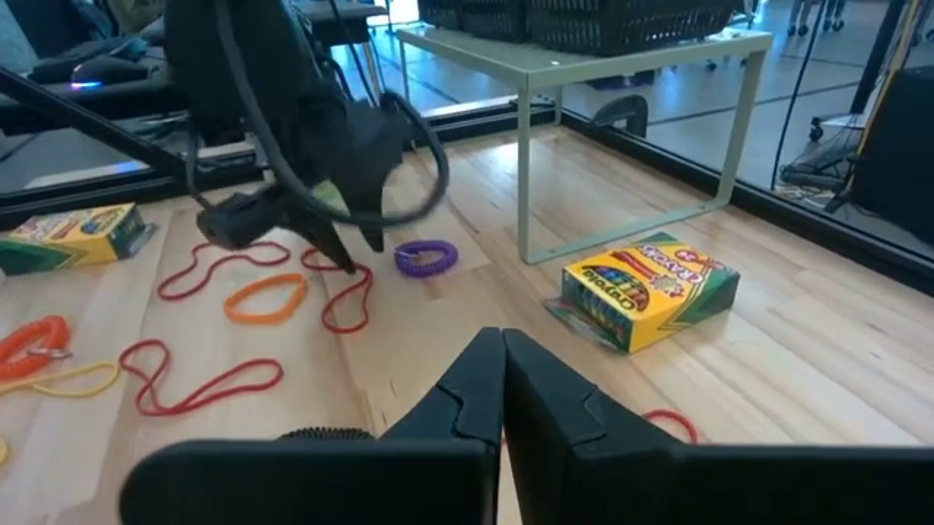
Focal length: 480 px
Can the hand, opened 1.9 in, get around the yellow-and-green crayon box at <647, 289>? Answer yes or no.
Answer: No.
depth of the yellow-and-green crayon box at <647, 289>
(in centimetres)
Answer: 31.3 cm.
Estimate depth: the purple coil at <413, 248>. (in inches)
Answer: 16.5 in.
